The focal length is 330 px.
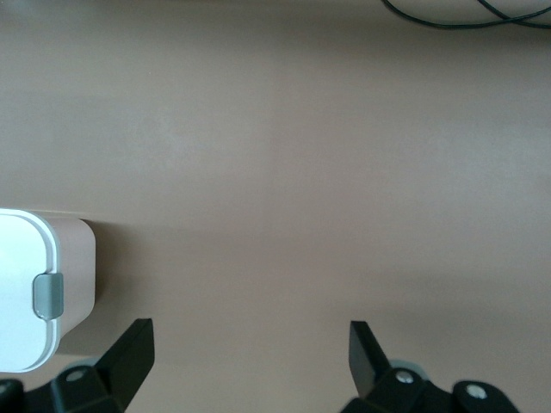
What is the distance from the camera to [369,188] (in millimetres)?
583

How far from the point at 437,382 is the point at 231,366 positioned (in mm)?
377

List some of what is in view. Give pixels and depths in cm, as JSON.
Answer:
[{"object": "box", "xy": [34, 287], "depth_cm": 45.2}]

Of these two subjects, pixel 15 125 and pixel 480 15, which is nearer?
pixel 480 15

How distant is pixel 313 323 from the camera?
60.3 centimetres

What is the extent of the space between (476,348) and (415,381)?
0.611 metres

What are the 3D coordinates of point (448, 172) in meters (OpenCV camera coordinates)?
(0.295, -0.061, 0.574)

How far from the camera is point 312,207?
590 millimetres

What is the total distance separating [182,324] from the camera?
0.617 m

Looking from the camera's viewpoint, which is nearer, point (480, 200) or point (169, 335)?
point (480, 200)

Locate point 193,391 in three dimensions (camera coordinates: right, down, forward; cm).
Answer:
(-15.9, 34.8, 62.4)

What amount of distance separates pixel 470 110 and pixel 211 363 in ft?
2.122

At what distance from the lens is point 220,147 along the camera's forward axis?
0.593m

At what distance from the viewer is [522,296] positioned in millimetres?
580

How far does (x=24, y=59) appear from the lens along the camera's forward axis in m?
0.604

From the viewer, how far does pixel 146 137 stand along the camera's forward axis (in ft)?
1.967

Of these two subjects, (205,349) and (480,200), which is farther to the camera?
(205,349)

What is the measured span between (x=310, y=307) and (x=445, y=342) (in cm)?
25.0
